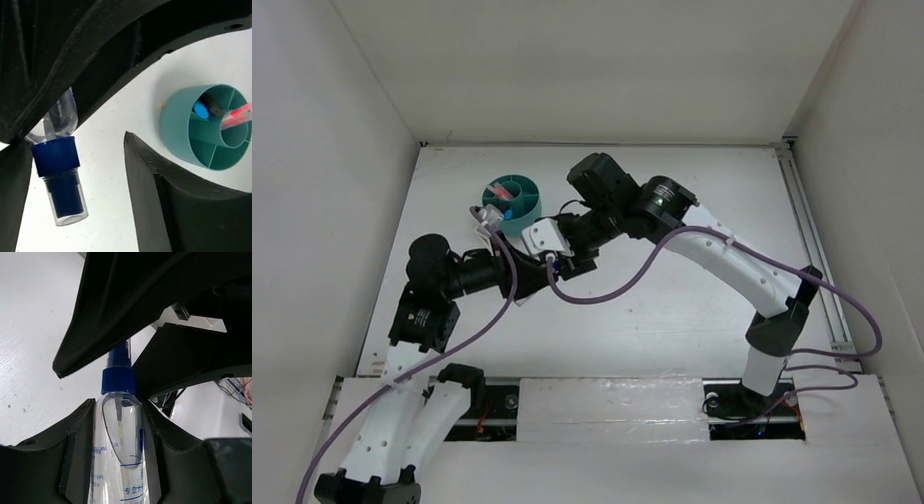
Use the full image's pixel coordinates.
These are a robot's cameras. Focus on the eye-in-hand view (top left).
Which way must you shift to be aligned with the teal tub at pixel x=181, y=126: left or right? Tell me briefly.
Right.
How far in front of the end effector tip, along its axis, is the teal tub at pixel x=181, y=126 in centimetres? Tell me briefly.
Close to 17.1 cm.
